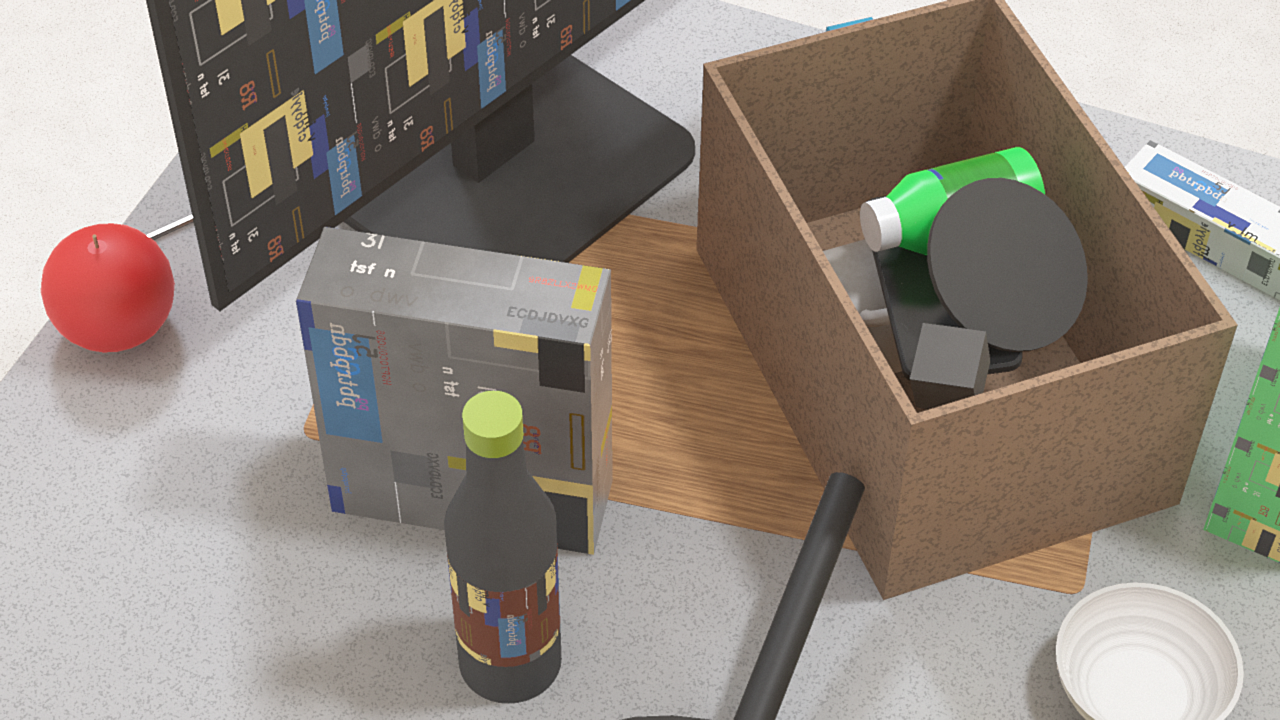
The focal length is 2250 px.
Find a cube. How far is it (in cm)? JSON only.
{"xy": [948, 365], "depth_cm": 126.3}
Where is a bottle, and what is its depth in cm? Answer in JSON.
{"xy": [502, 560], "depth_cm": 118.5}
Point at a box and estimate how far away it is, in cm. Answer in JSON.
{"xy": [444, 349], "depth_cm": 123.3}
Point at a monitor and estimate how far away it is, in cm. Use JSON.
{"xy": [383, 105], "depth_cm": 139.0}
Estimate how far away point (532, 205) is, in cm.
152.8
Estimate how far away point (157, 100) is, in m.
2.734
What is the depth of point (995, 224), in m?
1.319
